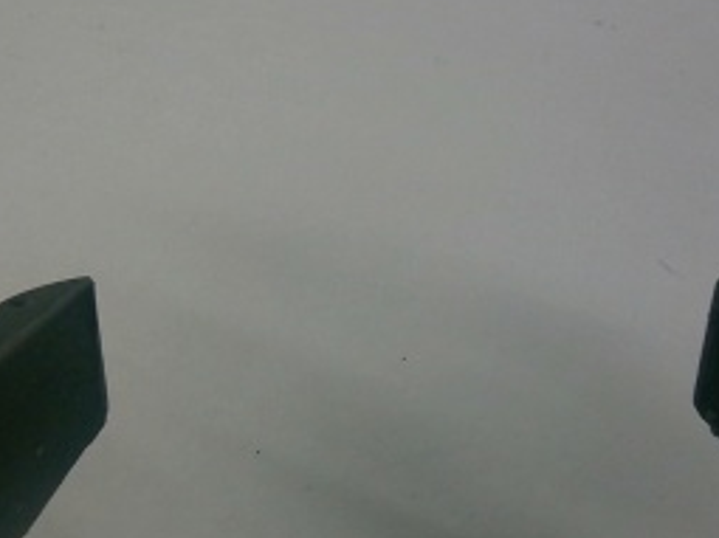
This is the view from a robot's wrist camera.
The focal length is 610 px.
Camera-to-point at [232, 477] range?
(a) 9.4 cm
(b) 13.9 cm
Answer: (b)
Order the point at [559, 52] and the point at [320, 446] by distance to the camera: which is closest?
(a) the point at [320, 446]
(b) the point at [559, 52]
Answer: (a)
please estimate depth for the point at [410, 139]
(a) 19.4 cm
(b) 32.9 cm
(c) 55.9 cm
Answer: (a)
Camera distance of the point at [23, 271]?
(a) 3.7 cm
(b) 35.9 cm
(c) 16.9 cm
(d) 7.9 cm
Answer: (c)
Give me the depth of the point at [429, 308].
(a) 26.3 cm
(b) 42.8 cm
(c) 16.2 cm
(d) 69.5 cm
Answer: (c)
